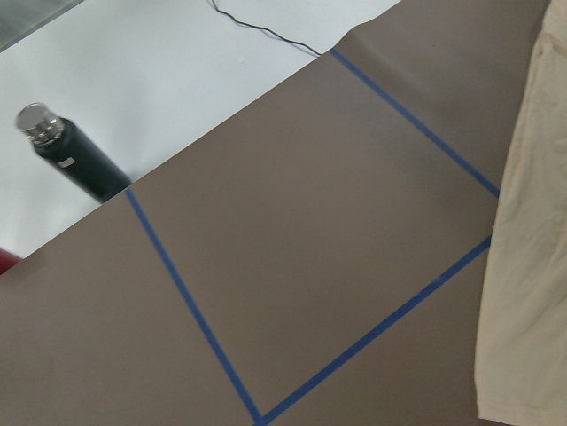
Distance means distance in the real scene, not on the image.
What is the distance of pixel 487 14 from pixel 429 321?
507 millimetres

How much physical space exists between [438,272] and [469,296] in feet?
0.143

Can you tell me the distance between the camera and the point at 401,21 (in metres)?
0.688

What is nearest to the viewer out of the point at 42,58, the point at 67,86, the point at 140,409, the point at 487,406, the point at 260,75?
the point at 487,406

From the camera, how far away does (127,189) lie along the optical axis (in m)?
0.646

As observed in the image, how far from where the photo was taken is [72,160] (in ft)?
2.039

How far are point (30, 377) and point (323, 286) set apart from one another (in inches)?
16.04

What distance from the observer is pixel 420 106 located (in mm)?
613

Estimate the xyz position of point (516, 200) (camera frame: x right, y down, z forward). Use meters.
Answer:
(0.297, -0.019, 0.524)

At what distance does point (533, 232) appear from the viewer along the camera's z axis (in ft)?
1.654

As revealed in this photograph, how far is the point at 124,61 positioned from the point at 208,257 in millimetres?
597

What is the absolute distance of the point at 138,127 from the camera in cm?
83.8

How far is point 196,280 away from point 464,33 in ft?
1.847

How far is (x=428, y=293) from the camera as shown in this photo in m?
0.500

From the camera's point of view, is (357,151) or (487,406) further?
(357,151)

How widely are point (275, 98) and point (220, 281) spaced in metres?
0.309

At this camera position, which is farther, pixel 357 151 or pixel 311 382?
pixel 357 151

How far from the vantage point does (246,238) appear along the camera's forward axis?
22.60 inches

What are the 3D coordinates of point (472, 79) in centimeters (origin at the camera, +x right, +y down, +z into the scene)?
(28.2, -20.3, 61.6)

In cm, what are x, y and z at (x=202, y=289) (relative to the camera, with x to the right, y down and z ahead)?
(-10.9, 10.0, 55.4)

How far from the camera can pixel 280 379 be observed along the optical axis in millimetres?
488

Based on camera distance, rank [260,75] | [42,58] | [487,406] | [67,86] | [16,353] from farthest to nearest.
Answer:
[42,58] → [67,86] → [260,75] → [16,353] → [487,406]

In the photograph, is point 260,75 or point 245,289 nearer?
point 245,289
